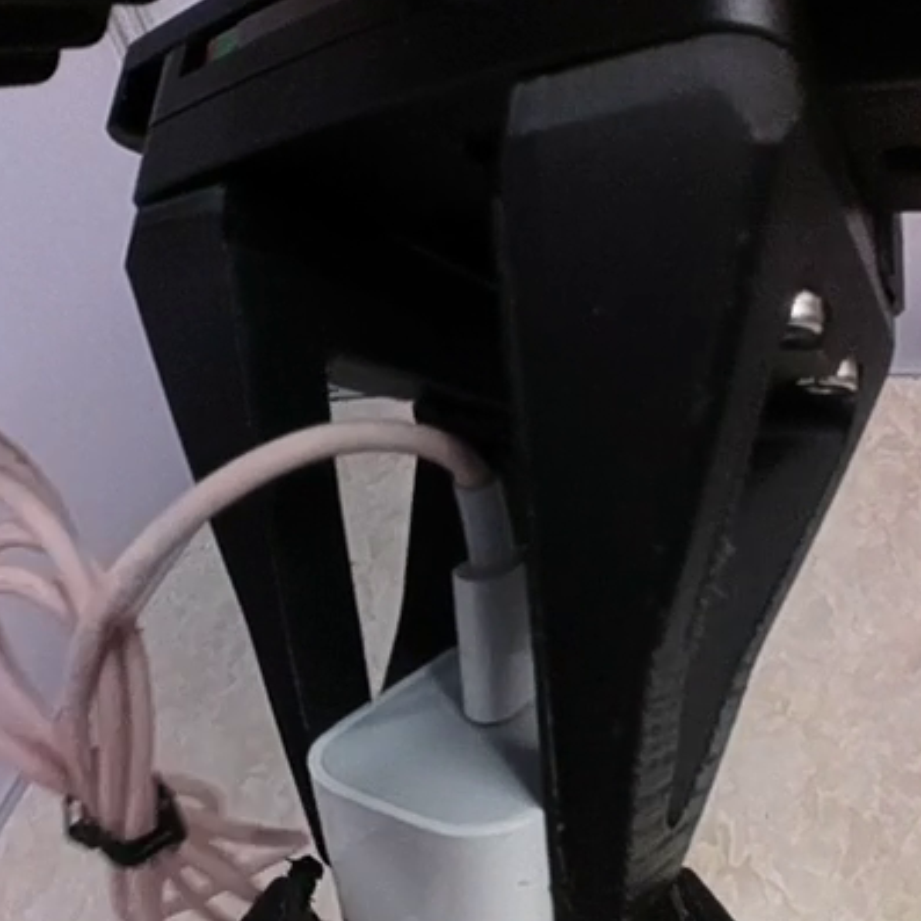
Straight-line range from the fingertips to the white charger located at column 434, row 871: 3.0 centimetres.
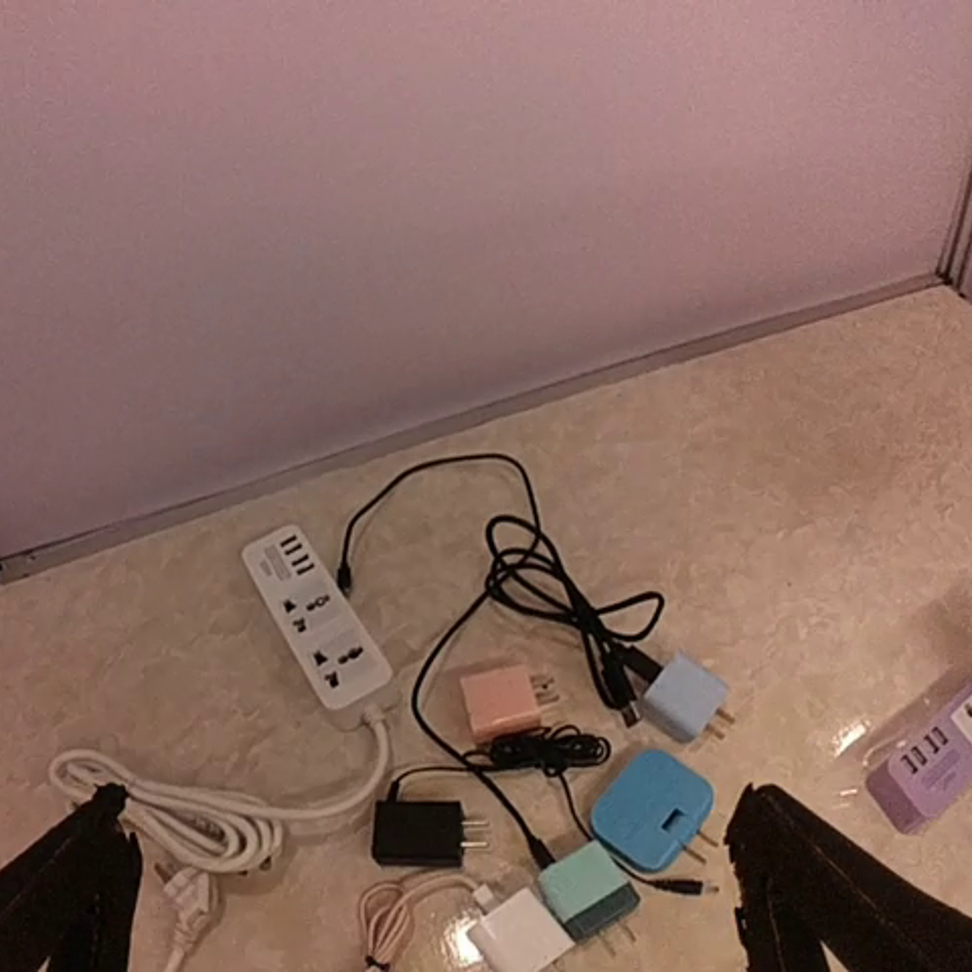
Straight-line range from the fingertips to the white power strip: 36.8 centimetres.
